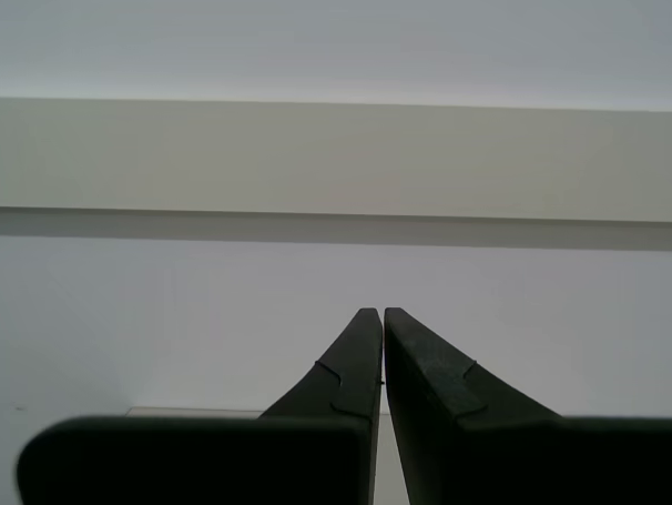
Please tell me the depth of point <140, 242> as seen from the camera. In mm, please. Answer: That's 500 millimetres.
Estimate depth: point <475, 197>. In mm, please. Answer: The camera is 443 millimetres from point <475, 197>.
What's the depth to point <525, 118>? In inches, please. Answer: Depth: 16.4 inches.
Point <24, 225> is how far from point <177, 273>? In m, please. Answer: Roughly 0.173 metres in a straight line.
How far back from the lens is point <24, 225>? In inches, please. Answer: Looks like 19.2 inches.
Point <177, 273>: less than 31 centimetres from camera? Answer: no
